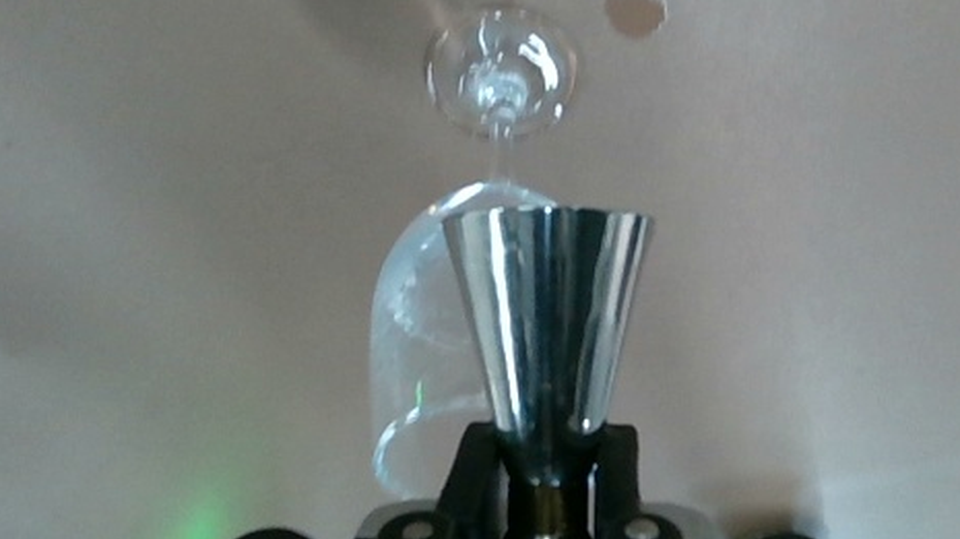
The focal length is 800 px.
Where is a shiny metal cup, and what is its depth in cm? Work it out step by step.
Position in the image: (548, 273)
Opposite edges: (548, 207), (548, 484)
Apparent size = 484 - 207 = 277 px
Physical size ≈ 5.0 cm
Depth = focal length × physical size / apparent size = 800 × 5.0 / 277 = 14.4 cm
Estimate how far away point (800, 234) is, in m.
0.451
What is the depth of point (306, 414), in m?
0.536
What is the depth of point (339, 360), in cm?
49.9
